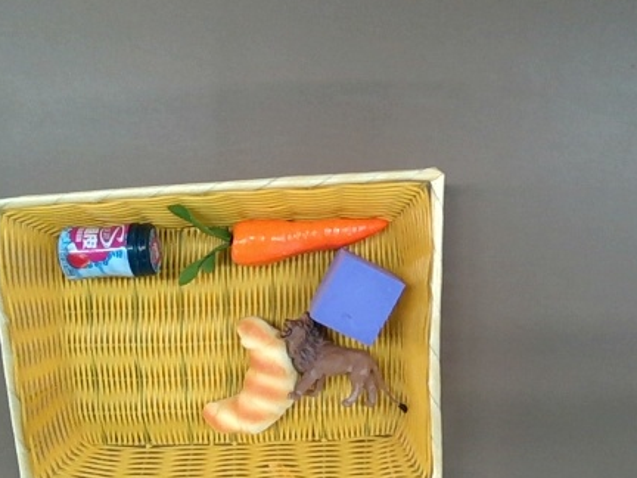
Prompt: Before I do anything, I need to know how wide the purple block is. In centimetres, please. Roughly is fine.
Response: 6 centimetres.

